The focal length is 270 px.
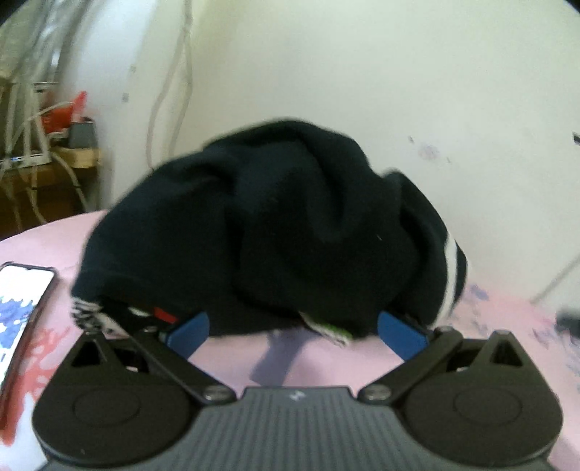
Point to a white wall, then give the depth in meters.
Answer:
(362, 72), 0.370 meters

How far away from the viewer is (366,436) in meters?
0.05

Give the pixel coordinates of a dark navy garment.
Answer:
[282, 225]

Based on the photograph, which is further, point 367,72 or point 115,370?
point 367,72

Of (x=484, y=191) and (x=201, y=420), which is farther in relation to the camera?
(x=484, y=191)

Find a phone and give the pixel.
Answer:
[22,312]

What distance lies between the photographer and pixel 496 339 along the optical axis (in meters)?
0.08

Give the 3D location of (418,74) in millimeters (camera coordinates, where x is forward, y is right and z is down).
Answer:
(346, 210, -306)

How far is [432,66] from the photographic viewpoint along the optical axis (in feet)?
1.09

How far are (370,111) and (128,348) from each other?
459 mm

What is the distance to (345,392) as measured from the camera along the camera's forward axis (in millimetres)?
62

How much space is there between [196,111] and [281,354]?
1.600 feet

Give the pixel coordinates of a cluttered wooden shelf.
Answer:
(43,152)

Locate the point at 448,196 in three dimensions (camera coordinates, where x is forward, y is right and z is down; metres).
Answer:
(0.417, 0.272, -0.109)

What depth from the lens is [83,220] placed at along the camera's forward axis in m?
0.32

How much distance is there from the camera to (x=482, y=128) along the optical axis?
13.93 inches

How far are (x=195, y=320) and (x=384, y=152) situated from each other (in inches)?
16.44

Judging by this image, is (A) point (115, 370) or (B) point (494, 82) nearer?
(A) point (115, 370)

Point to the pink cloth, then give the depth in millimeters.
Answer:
(327, 365), 189 millimeters

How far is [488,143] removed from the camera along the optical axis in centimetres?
36.1

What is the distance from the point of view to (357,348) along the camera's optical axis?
0.21 metres

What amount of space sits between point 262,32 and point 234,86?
12.0 cm
